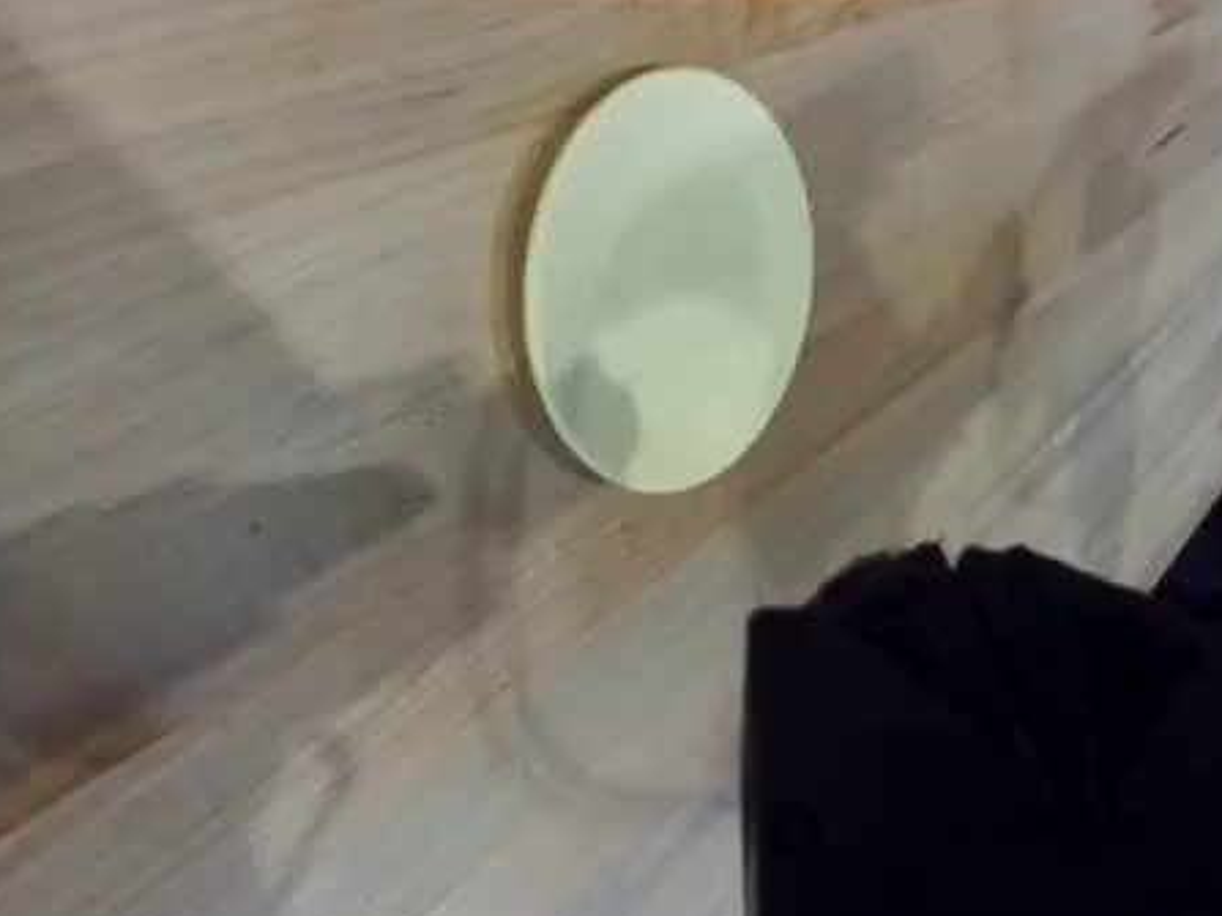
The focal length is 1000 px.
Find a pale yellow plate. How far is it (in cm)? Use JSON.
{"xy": [671, 236], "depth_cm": 27.5}
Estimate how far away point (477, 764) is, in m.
0.267
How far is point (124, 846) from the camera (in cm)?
19.9
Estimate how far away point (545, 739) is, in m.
0.285
